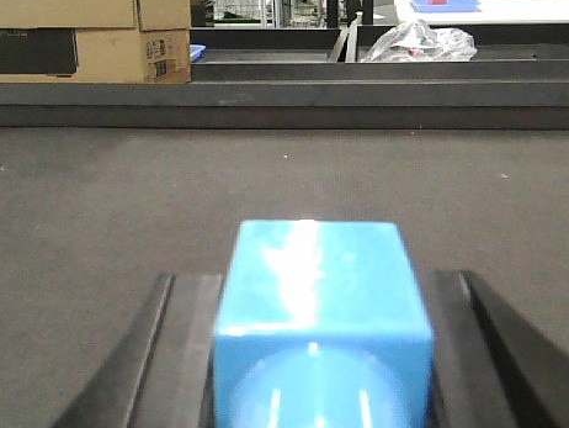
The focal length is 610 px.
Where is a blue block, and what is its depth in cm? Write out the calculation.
Position in the image: (323, 334)
Endpoints: (214, 344), (431, 344)
Span in the image = 431 - 214 = 217 px
Real span ~ 2.9 cm
Depth = focal length * real span / span in the image = 610 * 2.9 / 217 = 8.2 cm
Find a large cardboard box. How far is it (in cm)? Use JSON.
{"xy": [25, 11], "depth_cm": 96.6}
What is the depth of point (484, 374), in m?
0.09
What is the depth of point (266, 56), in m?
1.75
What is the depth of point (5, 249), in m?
0.66
